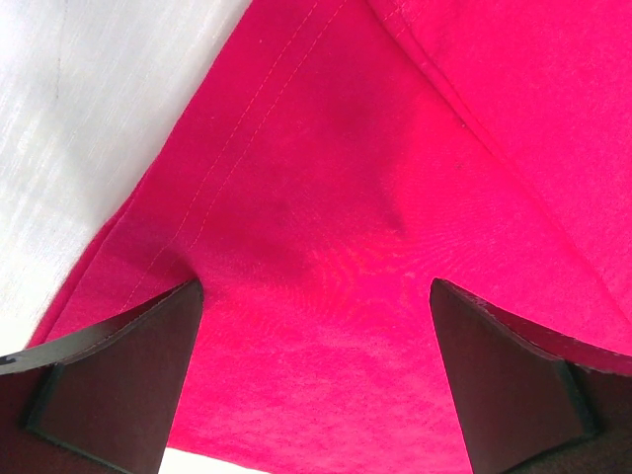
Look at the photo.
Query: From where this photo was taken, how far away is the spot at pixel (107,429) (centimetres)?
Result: About 8.4cm
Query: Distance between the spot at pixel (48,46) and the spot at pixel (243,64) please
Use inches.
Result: About 2.0in
